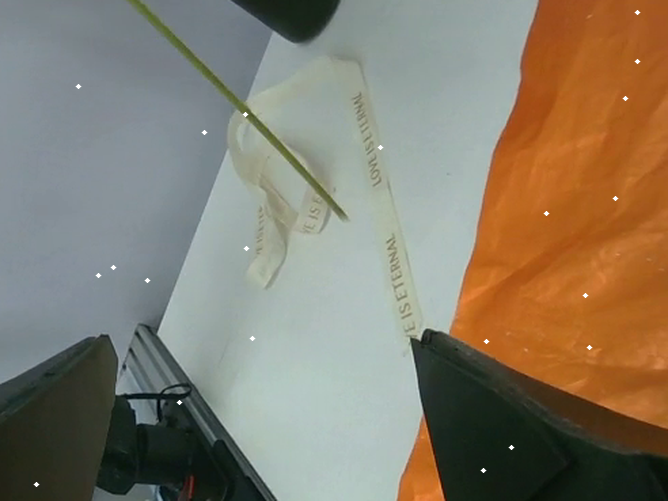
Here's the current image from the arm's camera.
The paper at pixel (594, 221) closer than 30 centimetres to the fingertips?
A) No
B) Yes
B) Yes
